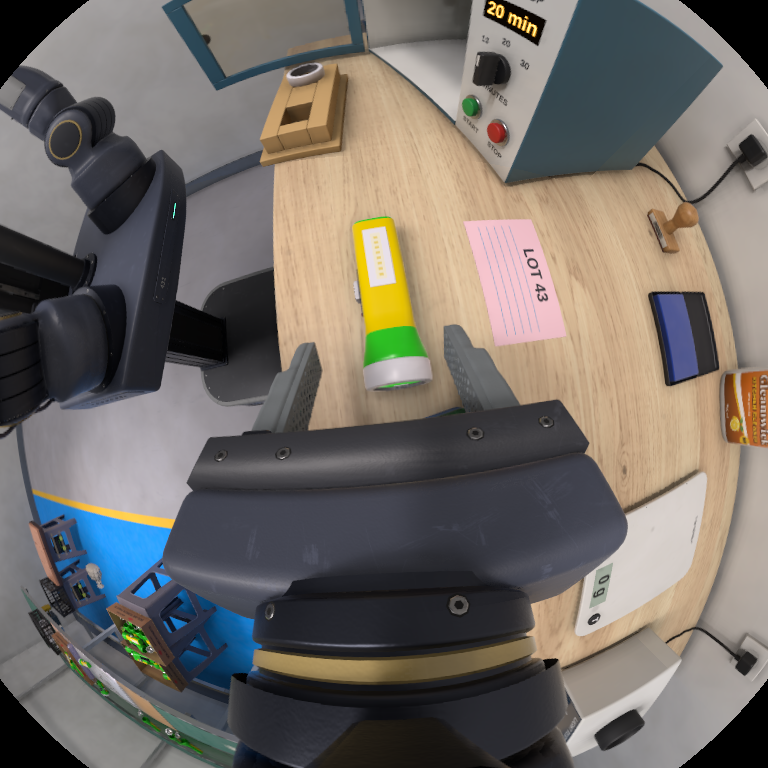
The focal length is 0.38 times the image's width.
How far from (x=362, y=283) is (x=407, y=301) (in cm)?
3.8

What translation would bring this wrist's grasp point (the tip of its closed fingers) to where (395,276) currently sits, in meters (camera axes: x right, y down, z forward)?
(0.011, -0.063, 0.051)

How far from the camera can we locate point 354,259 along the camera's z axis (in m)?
0.253

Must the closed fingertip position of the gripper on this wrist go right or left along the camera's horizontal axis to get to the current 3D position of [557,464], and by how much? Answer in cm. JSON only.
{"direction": "right", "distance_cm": 4.2}

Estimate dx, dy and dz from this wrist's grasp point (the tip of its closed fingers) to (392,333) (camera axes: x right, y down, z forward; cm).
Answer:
(0.8, -1.6, 4.1)

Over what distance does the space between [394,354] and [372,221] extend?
122 millimetres

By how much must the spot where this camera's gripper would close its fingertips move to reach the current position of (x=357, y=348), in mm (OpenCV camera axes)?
(-21, -11, 87)

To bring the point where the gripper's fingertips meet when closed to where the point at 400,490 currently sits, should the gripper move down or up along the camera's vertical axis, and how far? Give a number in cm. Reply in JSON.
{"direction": "down", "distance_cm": 4.3}

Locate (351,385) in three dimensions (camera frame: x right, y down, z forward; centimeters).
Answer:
(-2.8, 0.1, 24.8)

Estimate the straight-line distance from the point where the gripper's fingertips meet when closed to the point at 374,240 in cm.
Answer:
11.2

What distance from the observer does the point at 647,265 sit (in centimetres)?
23.0

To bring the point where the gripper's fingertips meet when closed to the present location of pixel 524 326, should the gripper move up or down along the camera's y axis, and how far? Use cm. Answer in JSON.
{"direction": "up", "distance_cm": 3.2}

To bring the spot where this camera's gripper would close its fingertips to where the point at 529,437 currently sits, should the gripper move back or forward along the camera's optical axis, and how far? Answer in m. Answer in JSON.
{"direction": "back", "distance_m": 0.096}

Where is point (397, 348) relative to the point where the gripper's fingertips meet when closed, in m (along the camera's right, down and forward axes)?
(0.011, -0.004, 0.036)

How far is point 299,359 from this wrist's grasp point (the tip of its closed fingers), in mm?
46

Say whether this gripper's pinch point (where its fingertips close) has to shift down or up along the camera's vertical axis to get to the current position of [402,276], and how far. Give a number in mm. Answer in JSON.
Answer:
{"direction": "up", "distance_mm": 63}

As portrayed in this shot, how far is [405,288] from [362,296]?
0.033 metres

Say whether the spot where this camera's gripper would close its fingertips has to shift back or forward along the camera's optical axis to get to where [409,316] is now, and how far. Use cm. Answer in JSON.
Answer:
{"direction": "forward", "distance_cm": 4.8}

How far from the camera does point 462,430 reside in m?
0.073

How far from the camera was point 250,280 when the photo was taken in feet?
3.106
